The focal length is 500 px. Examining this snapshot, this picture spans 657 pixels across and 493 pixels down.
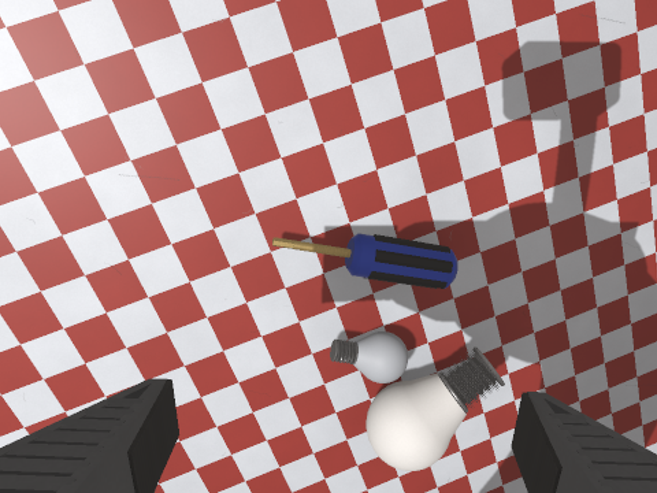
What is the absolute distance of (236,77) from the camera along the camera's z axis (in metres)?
0.22

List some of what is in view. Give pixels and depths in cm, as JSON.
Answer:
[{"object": "bulb", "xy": [426, 412], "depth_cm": 25.1}, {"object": "screwdriver", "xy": [389, 259], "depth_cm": 23.7}]

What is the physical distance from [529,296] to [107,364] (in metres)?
0.23

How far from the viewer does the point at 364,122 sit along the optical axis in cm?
23.7

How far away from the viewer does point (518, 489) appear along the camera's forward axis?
331 millimetres

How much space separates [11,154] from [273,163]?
0.362 ft

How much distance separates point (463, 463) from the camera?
0.32m

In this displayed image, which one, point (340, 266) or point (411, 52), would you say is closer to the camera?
point (411, 52)

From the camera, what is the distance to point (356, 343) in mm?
259

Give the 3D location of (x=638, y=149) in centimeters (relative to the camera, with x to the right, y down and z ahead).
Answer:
(17.0, -5.3, 26.5)

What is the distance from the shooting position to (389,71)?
0.758 ft

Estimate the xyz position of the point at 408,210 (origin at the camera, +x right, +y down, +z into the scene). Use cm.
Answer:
(4.1, -1.9, 25.4)

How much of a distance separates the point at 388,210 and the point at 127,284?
0.434 ft

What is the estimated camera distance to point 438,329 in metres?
0.28

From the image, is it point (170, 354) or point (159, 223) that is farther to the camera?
point (170, 354)

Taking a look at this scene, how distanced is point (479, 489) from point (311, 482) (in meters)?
0.12

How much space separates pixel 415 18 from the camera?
0.23m
